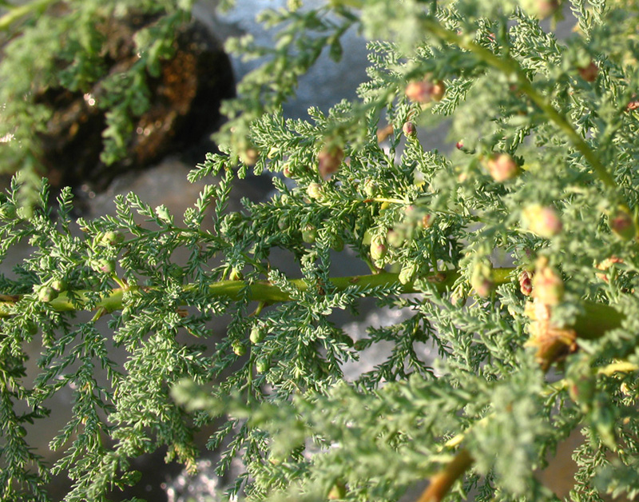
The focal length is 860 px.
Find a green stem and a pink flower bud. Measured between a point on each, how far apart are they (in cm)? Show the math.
Green stem: at (527, 89), depth: about 21.9 cm
Pink flower bud: at (425, 91), depth: about 22.8 cm
Offset in the image plane: about 2.5 cm
Depth offset = 22.8 - 21.9 = 0.9 cm
Distance = sqrt(offset in the image plane^2 + depth offset^2) = sqrt(2.5^2 + 0.9^2) = 2.7 cm
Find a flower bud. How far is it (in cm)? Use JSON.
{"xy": [541, 220], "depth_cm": 21.3}
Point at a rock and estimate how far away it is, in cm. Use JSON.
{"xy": [152, 128], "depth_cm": 70.7}
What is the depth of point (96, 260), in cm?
31.5
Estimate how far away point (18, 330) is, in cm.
31.8
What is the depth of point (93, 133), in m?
0.693
